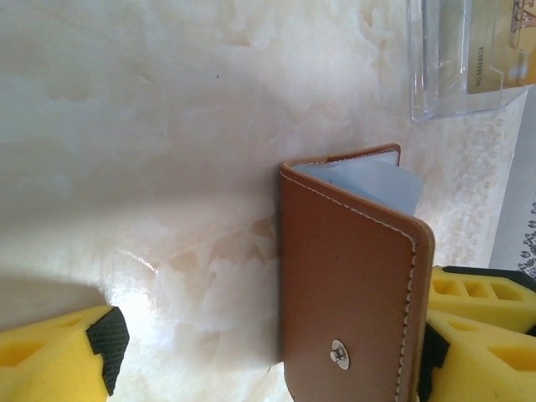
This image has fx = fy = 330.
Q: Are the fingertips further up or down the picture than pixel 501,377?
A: up
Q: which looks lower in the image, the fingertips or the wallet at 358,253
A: the fingertips
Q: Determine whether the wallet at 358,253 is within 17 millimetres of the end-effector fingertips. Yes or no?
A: no
